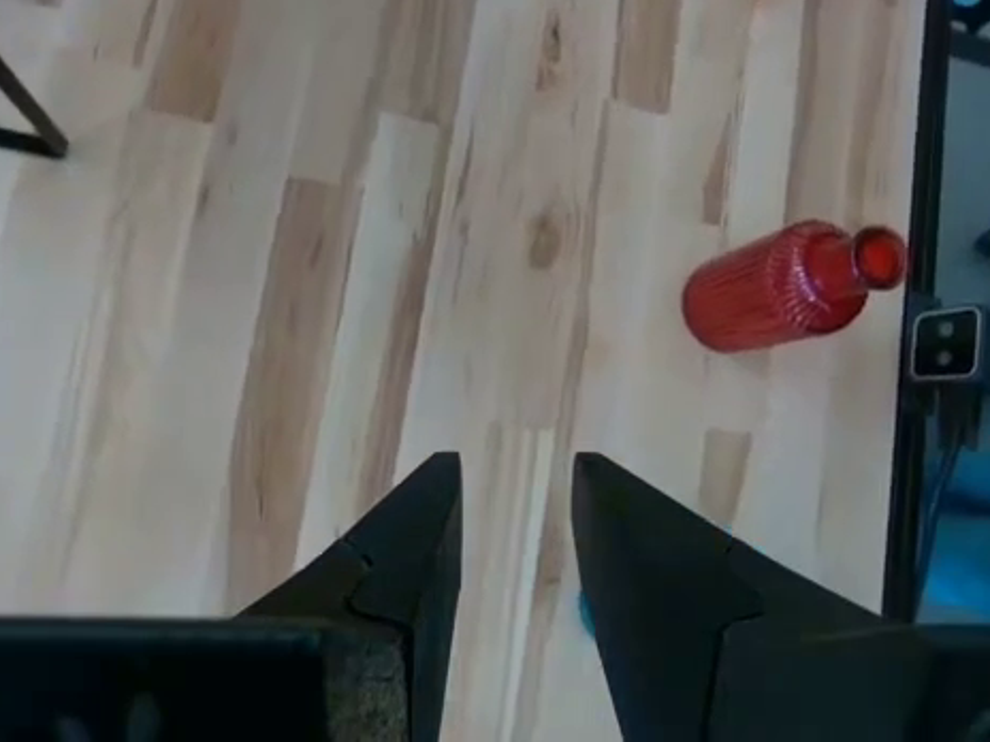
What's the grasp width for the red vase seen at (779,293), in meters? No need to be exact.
0.05
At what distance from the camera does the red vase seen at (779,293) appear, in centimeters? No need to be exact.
34
